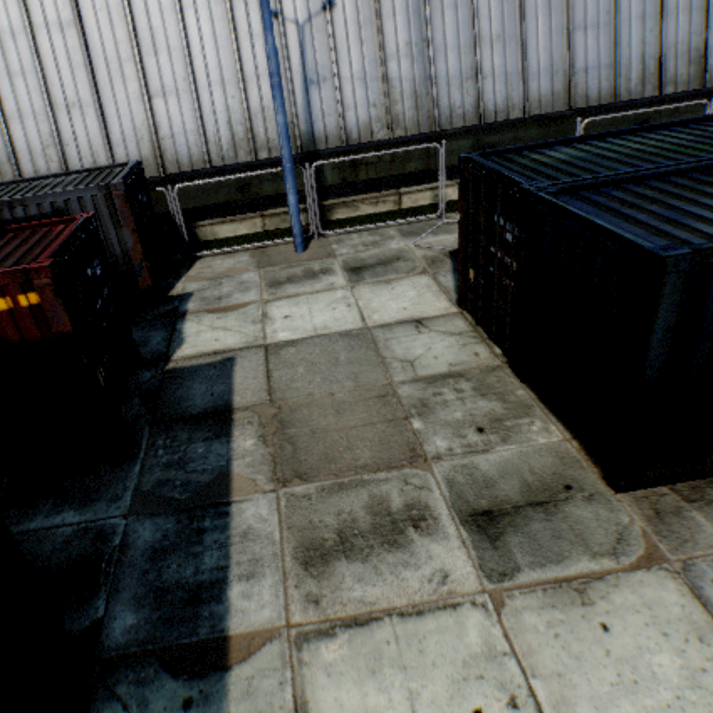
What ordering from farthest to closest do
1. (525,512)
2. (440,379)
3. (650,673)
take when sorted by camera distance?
1. (440,379)
2. (525,512)
3. (650,673)

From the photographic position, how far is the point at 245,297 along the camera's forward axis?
1242 cm

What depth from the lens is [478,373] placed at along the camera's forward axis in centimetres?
912

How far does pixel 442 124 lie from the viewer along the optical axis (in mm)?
16875

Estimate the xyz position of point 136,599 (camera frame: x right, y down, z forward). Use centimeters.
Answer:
(-247, 269, 591)

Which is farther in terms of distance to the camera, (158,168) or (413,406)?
(158,168)

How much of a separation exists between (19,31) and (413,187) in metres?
12.6

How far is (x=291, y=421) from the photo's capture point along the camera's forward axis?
330 inches

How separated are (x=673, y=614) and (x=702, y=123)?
336 inches

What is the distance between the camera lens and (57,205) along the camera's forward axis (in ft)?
35.9

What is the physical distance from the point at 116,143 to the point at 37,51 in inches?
129

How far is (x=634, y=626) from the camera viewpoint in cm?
550

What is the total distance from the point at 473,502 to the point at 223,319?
22.7ft

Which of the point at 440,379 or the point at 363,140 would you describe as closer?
the point at 440,379

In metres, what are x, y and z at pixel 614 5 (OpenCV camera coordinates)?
(7.72, -10.68, 16.63)

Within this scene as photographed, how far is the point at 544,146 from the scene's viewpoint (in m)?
9.72

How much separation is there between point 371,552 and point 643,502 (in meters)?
3.19

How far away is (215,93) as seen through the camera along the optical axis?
15.4 metres

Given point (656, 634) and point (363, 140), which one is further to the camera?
point (363, 140)

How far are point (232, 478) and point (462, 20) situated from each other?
15422 millimetres

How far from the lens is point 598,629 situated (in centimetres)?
548

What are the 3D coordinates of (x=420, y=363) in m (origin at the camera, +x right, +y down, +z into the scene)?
(1.05, 0.08, 9.50)

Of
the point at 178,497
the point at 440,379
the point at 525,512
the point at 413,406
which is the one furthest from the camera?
the point at 440,379
